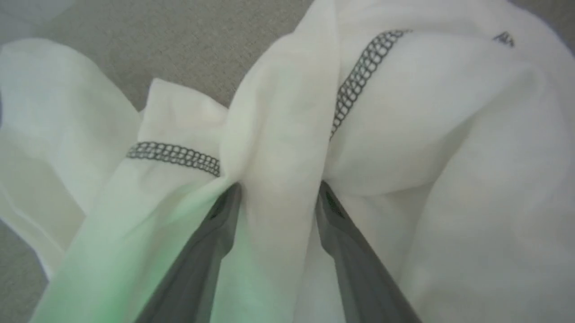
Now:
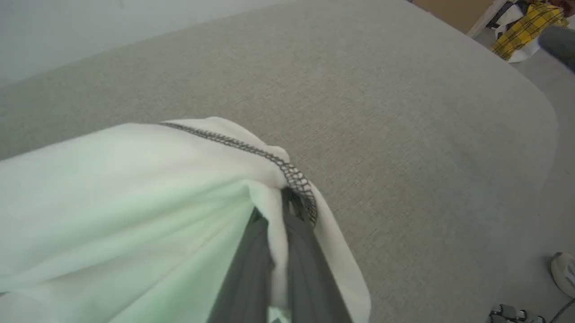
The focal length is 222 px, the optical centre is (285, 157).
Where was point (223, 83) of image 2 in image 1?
out of view
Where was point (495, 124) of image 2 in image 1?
out of view
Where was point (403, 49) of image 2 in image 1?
out of view
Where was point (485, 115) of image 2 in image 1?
out of view
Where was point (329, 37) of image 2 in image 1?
out of view
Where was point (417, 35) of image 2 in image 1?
out of view
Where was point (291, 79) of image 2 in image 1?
out of view
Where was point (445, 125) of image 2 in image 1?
out of view
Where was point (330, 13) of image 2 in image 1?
out of view
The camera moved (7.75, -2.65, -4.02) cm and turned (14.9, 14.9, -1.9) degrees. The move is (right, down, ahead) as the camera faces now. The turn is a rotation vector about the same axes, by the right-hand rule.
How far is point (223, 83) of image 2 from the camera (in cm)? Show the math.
Match in image 1: out of view, so can't triangulate
Depth by eye ≈ 25.4 cm
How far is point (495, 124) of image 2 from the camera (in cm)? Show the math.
Match in image 1: out of view, so can't triangulate
Depth by eye ≈ 28.5 cm
